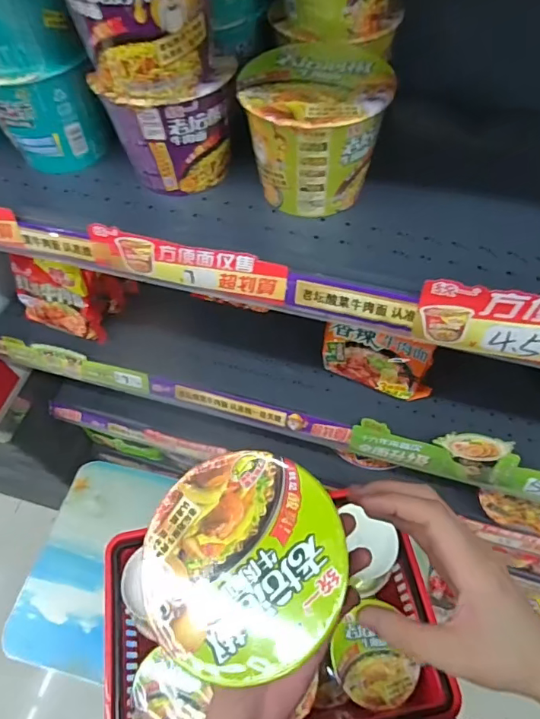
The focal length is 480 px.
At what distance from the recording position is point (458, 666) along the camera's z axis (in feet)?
0.97

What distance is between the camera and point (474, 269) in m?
0.43

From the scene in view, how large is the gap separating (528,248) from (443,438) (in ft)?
0.86

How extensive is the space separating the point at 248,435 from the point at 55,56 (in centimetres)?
62.8

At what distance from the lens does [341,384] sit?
0.69 meters

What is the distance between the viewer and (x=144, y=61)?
1.232 feet

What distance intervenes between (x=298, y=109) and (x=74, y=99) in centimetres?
23.5

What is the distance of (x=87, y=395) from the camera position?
36.57 inches

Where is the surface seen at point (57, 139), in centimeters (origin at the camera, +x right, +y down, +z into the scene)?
(-21.4, -22.2, 48.6)

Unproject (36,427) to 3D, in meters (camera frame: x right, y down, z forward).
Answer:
(-0.466, 0.136, 0.963)

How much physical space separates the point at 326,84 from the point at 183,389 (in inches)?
17.39

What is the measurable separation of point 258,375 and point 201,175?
321 millimetres

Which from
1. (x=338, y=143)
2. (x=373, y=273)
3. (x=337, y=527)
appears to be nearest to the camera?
(x=337, y=527)

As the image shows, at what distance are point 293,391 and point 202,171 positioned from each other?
340 millimetres

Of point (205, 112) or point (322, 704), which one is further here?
point (322, 704)

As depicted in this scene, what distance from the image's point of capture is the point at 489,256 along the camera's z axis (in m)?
0.44

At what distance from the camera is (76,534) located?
1029 millimetres

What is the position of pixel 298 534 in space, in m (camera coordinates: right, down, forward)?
(0.018, 0.109, 0.298)

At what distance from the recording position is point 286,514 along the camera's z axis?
307 millimetres

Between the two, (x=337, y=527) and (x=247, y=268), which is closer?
(x=337, y=527)

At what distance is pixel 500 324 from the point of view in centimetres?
39.7

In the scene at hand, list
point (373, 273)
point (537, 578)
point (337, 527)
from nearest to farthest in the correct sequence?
1. point (337, 527)
2. point (373, 273)
3. point (537, 578)

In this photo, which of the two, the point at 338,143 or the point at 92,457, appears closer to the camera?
the point at 338,143
